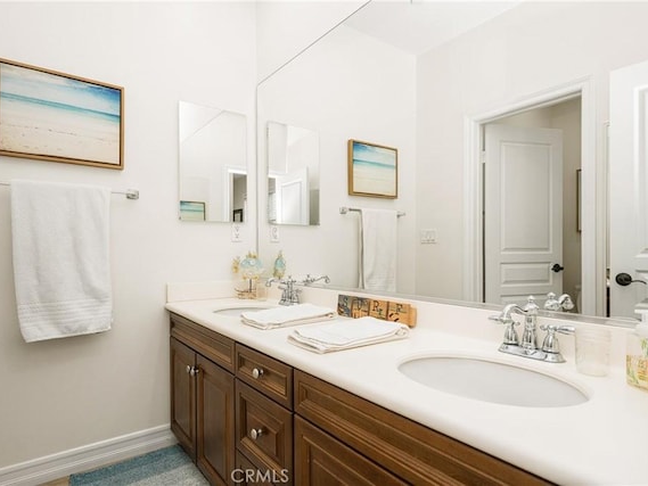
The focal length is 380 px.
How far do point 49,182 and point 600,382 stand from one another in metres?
2.02

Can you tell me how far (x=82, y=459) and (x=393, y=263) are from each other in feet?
5.50

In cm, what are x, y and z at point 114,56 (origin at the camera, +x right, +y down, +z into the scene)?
(-102, -91, 184)

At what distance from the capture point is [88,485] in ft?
5.34

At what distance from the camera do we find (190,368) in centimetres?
168

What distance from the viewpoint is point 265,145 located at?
2273 mm

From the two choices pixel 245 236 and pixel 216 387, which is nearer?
pixel 216 387

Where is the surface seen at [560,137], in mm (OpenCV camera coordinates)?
(628, -281, 1014)

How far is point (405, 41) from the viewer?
1.44 m

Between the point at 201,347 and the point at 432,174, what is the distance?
1.15m

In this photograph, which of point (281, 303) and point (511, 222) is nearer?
point (511, 222)

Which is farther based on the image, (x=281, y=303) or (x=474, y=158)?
(x=281, y=303)

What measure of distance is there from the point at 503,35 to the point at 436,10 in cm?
34

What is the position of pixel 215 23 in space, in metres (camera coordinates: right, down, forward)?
(-0.62, -1.25, 2.16)

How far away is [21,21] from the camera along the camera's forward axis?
5.31ft

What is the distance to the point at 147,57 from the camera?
193 cm

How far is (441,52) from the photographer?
1309 millimetres

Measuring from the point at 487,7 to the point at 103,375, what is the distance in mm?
2167

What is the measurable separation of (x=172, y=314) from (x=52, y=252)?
60cm

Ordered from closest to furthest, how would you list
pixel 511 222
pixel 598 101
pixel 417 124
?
pixel 598 101
pixel 511 222
pixel 417 124

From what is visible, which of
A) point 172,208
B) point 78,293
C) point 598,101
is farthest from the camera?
point 172,208

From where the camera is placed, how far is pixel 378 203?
154 centimetres

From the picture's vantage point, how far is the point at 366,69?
5.31 feet
